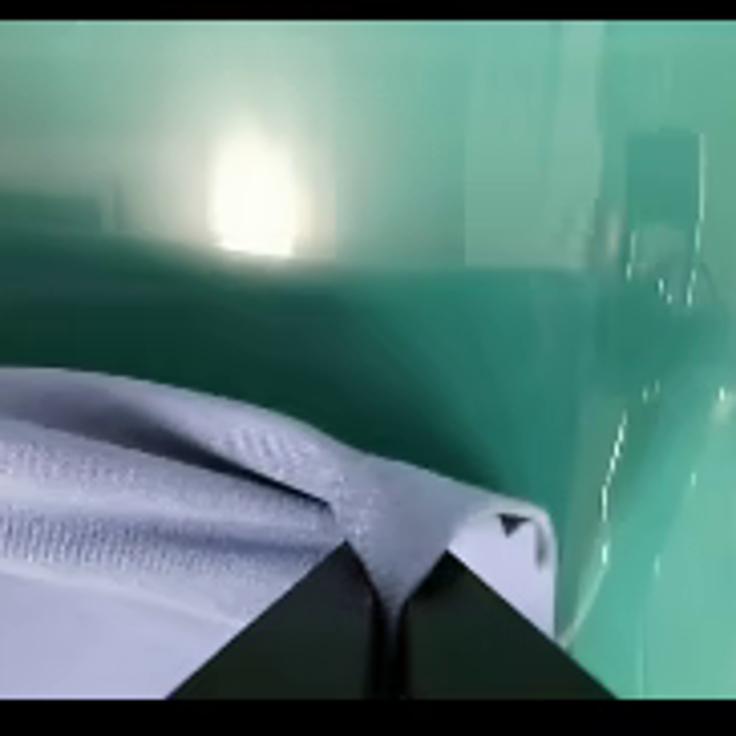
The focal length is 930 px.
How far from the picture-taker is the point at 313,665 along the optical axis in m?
0.108

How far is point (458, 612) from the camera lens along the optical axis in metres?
0.126

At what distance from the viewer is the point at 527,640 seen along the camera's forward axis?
117 mm

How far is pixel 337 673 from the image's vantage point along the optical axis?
108mm

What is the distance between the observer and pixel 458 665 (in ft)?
0.366

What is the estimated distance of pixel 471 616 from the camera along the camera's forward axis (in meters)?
0.125

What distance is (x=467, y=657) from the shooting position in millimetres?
113

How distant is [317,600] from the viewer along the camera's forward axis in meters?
0.128
